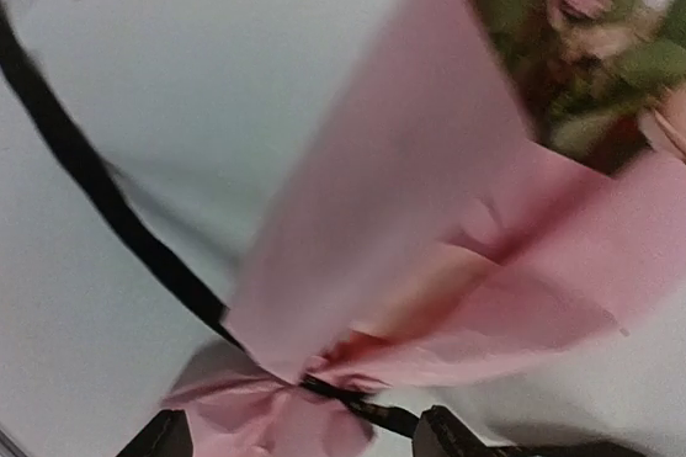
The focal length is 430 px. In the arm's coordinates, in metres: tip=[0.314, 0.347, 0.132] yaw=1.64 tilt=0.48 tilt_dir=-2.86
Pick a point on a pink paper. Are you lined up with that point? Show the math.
Pink paper: at (572, 254)
Where the gripper would land: (328, 340)
Offset right in the image ≈ 0.100 m
Offset up in the image ≈ 0.035 m
Image right, in the arm's axes = (cos(yaw), sin(yaw)) = (cos(1.64), sin(1.64)) = (-0.069, 0.998)
Image up, in the arm's axes = (-sin(yaw), cos(yaw)) = (-0.998, -0.069)
Move = offset right × image right + offset up × image up = 0.100 × (-0.069, 0.998) + 0.035 × (-0.998, -0.069) = (-0.042, 0.097) m
Target = tip + move = (0.314, 0.347) + (-0.042, 0.097) = (0.272, 0.444) m
Length of the move = √((-0.042)² + 0.097²) = 0.106 m
Lined up (within 0.02 m)? 0.106 ≥ 0.02, so no
